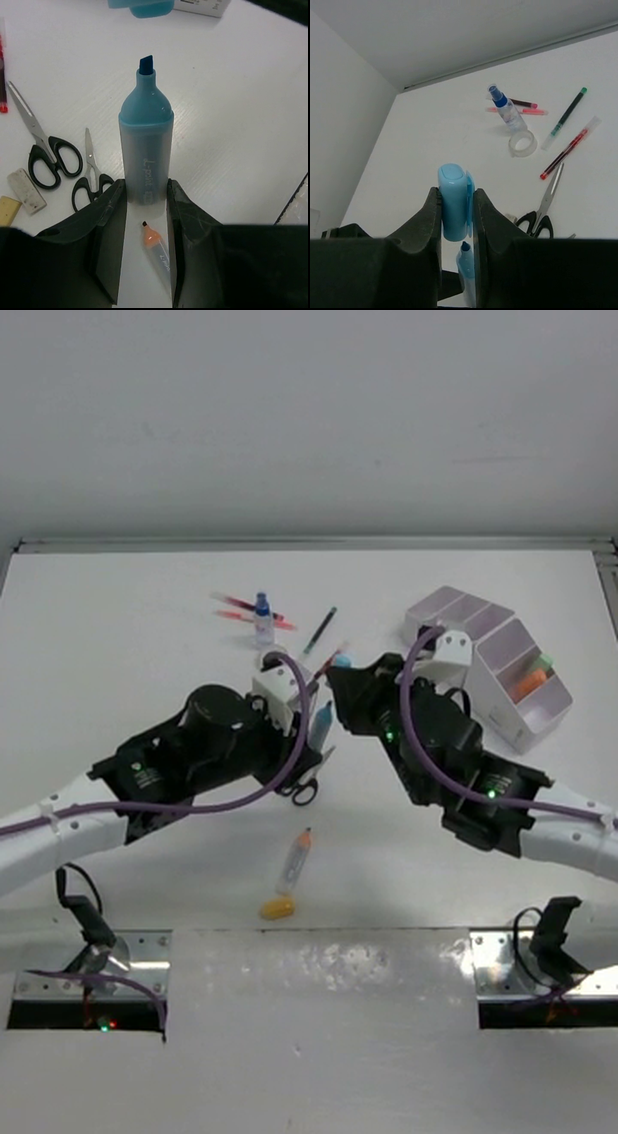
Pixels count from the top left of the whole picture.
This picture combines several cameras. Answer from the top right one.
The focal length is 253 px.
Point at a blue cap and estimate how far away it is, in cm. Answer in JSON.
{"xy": [453, 183], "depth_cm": 12.8}
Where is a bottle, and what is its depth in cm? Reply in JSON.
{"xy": [504, 110], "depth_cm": 44.3}
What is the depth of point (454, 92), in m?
0.694
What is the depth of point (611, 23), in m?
0.536
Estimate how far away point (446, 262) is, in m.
0.451
